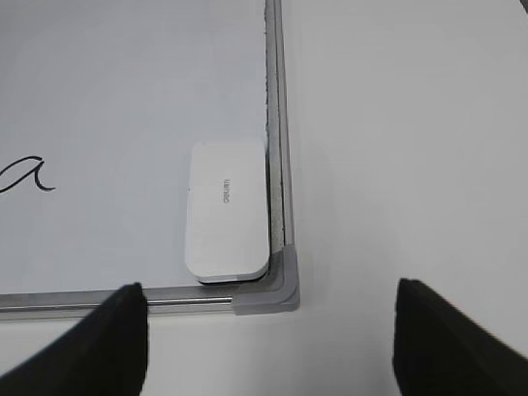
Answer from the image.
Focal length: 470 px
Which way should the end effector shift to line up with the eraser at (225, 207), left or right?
Pretty sure it's left.
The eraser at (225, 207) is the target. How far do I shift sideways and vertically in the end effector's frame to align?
Shift 1.1 inches to the left and 2.8 inches down.
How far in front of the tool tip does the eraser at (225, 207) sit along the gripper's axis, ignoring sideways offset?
9.0 inches from the fingertips.
